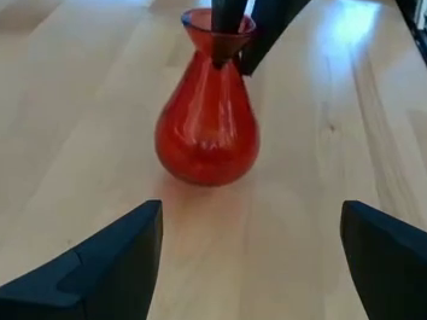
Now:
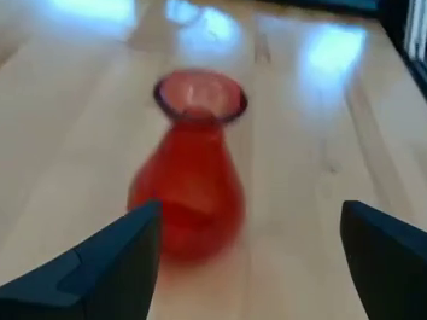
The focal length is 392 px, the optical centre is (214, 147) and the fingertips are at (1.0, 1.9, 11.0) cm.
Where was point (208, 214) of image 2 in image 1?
[222, 148]
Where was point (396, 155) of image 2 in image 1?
[393, 119]
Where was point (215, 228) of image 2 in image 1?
[227, 163]
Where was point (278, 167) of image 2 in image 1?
[284, 123]
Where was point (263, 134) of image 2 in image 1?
[272, 94]
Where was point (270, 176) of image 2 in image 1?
[277, 131]
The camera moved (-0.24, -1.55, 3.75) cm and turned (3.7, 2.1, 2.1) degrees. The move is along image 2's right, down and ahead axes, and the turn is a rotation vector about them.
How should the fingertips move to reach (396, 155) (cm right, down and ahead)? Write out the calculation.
Match in image 1: (393, 119)
Lens distortion: small
Corrected for the turn = (393, 119) rotated by (-3.7, -2.1, -2.1) degrees = (375, 138)
Parallax in x = 375 - 396 = -21 px
Pixels from centre = 375 - 214 = 161 px
Depth = (focal length * move right - pixels from centre * move ahead) / parallax = (392 * (-0.24) - 161 * 3.75) / (-21) = (-94.08 - 603.75) / (-21) = -697.83 / (-21) = 33.2 cm
Right of the camera = (x - centre x) * depth / focal length = (396 - 214) * 33.2 / 392 = 15.4 cm
Down from the camera = (y - centre y) * depth / focal length = (155 - 147) * 33.2 / 392 = 0.7 cm
Offset = (right, down, depth) - fingertips = (15.4, 0.7, 33.2) - (1.0, 1.9, 11.0) = (14.4, -1.2, 22.2) cm
Between the fingers? no
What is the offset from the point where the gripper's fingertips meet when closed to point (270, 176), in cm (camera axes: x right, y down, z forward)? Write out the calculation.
Match in image 1: (277, 131)
Lens distortion: small
Corrected for the turn = (277, 131) rotated by (-3.7, -2.1, -2.1) degrees = (262, 154)
Parallax in y = 154 - 176 = -22 px
Pixels from centre = 154 - 147 = 7 px
Depth = (focal length * move down - pixels from centre * move ahead) / parallax = (392 * (-1.55) - 7 * 3.75) / (-22) = (-607.6 - 26.25) / (-22) = -633.85 / (-22) = 28.8 cm
Right of the camera = (x - centre x) * depth / focal length = (270 - 214) * 28.8 / 392 = 4.1 cm
Down from the camera = (y - centre y) * depth / focal length = (176 - 147) * 28.8 / 392 = 2.1 cm
Offset = (right, down, depth) - fingertips = (4.1, 2.1, 28.8) - (1.0, 1.9, 11.0) = (3.1, 0.2, 17.8) cm
Between the fingers? no
